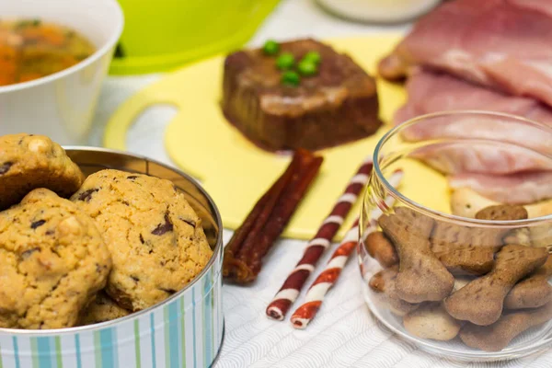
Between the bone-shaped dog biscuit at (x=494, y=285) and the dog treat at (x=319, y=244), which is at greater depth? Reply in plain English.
That would be the dog treat.

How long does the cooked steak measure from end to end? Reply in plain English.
Around 8.7cm, longest side.

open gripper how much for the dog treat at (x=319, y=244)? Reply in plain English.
I'd estimate 0.8cm.

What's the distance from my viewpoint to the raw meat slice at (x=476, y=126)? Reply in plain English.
Its depth is about 57.6cm.

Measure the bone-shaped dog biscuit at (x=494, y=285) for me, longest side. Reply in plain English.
Around 4.6cm long.

